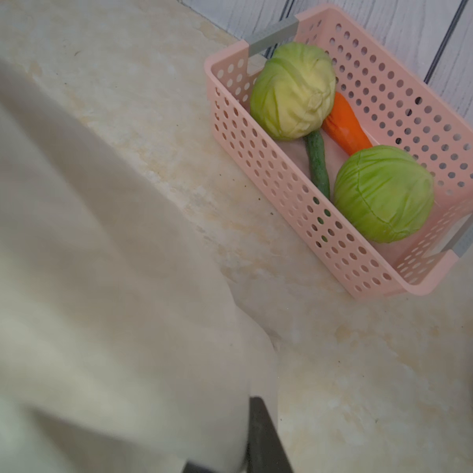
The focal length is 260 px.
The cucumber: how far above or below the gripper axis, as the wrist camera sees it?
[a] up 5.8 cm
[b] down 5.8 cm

[a] up 5.8 cm

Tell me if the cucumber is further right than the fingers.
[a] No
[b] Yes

[b] Yes

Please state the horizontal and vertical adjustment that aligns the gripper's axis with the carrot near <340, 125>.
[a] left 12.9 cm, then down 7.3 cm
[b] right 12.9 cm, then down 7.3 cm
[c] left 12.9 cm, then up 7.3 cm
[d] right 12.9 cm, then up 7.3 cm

[d] right 12.9 cm, then up 7.3 cm

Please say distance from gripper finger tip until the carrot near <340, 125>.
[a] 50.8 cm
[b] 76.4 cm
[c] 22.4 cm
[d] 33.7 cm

[d] 33.7 cm

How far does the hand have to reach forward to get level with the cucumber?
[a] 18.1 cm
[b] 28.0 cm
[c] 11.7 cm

[b] 28.0 cm

